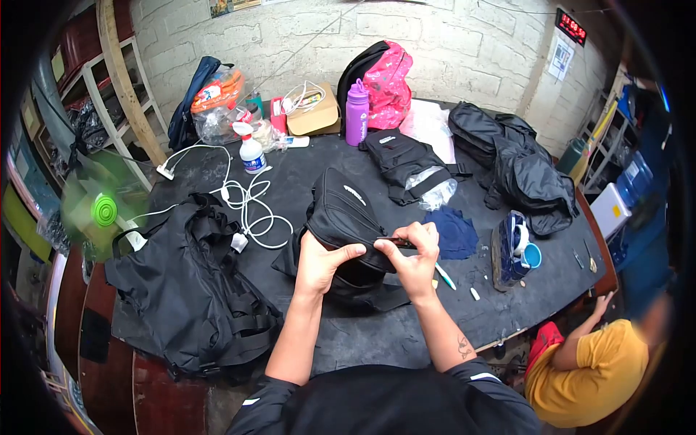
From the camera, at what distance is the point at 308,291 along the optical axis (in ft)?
0.942

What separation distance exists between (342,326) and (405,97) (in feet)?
2.636

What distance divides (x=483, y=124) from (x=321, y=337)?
0.912 meters

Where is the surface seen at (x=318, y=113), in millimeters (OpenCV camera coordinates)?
(-95, -394, 792)

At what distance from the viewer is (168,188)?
680mm

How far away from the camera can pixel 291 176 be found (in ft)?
2.340

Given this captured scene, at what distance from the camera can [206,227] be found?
0.389m

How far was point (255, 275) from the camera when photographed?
1.707 ft

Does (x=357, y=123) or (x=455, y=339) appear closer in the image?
(x=455, y=339)

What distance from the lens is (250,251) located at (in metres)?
0.556

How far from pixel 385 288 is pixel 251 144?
1.923 feet

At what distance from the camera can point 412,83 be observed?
1.042 meters

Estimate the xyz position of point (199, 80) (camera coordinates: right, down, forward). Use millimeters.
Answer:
(-572, -539, 622)

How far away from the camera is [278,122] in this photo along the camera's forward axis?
0.785m

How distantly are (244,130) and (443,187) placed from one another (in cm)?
65.2

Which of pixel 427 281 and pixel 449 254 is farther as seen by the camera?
pixel 449 254

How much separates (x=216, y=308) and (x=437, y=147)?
81.3 centimetres

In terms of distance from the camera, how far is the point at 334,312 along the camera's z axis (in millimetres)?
470

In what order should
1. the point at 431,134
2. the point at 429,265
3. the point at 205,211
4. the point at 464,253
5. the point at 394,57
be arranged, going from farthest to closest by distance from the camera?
the point at 431,134, the point at 394,57, the point at 464,253, the point at 205,211, the point at 429,265

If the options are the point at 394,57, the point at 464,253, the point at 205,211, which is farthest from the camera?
the point at 394,57

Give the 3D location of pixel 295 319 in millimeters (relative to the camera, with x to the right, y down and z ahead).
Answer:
(-69, 149, 294)

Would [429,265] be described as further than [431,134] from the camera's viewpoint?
No

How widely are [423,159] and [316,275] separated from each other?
1.756 ft
